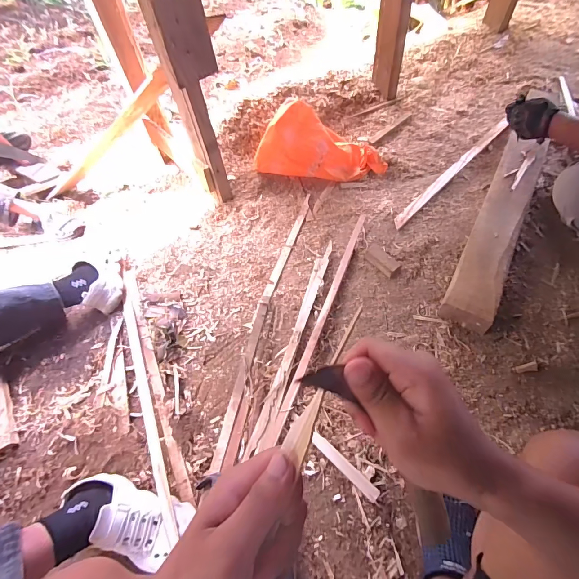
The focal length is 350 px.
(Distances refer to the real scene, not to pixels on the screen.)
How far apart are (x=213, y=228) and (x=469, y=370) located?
879mm

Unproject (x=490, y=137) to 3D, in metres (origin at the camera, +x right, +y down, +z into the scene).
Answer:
(0.766, -0.579, 1.264)

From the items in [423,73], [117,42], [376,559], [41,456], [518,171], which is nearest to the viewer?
[376,559]

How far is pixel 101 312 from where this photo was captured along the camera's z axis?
3.436 feet

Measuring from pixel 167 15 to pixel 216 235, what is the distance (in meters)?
0.57

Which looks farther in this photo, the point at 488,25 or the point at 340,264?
the point at 488,25

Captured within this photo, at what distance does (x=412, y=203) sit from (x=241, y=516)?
3.624 feet

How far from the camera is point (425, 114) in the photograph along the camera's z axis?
143.7cm

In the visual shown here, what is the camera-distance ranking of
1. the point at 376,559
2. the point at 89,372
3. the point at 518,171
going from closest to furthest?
the point at 376,559
the point at 89,372
the point at 518,171

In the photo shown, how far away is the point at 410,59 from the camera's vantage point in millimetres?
1612

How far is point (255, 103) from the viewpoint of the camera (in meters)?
1.28

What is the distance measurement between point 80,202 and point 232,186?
106.5 centimetres

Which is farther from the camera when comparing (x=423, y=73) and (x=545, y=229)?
(x=423, y=73)

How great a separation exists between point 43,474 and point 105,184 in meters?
1.54

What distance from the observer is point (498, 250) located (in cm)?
90.6

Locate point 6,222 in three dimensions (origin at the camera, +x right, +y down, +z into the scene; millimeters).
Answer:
(-1285, -307, 1687)

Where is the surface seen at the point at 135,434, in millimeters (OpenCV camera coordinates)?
(-337, 319, 799)

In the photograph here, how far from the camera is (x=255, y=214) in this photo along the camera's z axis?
1.17 meters

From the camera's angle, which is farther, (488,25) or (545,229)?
(488,25)

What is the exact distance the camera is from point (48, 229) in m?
1.75

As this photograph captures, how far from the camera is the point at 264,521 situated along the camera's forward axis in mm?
196

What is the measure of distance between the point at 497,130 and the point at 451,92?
0.35 meters

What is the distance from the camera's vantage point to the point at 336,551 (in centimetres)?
62.8
